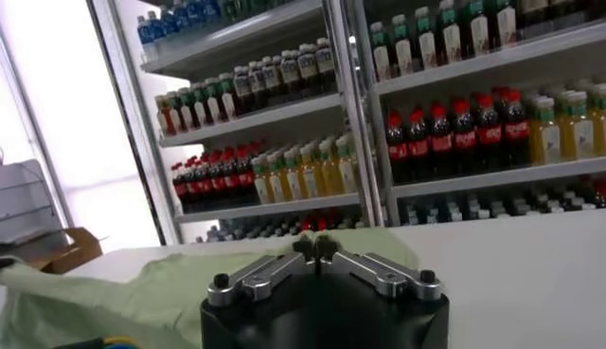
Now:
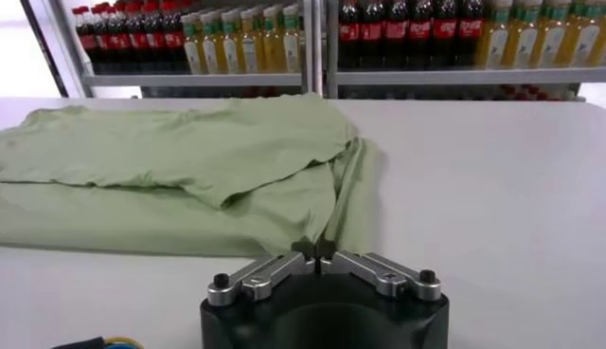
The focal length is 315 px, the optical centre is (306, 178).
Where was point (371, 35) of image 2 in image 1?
[419, 151]
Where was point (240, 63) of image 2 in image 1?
[302, 190]
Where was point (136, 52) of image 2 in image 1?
[216, 192]
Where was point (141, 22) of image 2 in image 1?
[220, 168]
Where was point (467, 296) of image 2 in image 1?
out of view
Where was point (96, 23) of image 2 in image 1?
[186, 173]
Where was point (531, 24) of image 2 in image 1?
[582, 116]
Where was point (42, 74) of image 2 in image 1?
[143, 215]
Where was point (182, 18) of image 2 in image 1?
[252, 161]
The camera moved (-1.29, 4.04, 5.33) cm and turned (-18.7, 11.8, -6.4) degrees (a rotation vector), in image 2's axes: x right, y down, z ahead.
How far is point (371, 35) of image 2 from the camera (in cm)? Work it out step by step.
Same point in image 1: (419, 151)
Lens distortion: small
Corrected for the turn = (419, 151) rotated by (18.7, -11.8, 6.4) degrees = (364, 55)
Parallax in y = 55 - 35 = 20 px
Pixels from centre = 55 - 178 = -123 px
Depth = (focal length · move down - pixels from centre · move ahead) / parallax = (315 · 4.04 - (-123) · 5.33) / 20 = (1272.6 - (-655.59)) / 20 = 1928.19 / 20 = 96.4 cm
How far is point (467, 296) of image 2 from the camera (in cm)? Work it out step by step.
Same point in image 1: out of view, so can't triangulate
Estimated depth ≈ 20.5 cm
